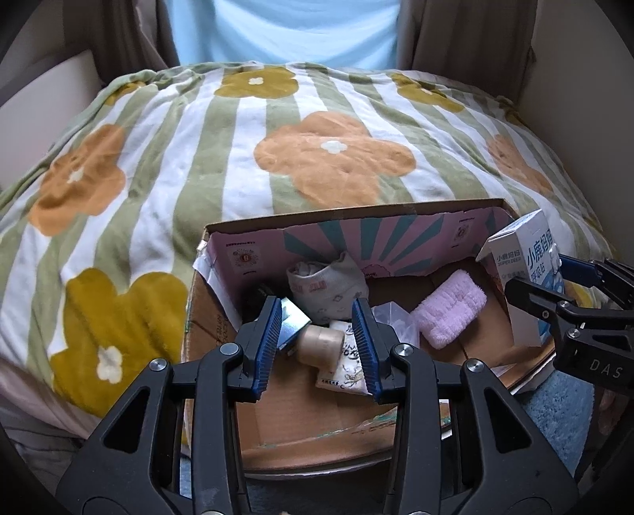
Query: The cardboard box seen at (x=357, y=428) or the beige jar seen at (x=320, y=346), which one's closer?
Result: The closer one is the cardboard box.
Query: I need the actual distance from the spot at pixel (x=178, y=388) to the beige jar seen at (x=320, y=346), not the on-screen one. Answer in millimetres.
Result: About 122 millimetres, straight-line.
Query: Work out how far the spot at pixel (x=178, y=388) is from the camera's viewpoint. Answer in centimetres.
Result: I'd say 6.3 centimetres.
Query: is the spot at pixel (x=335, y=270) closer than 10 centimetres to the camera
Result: no
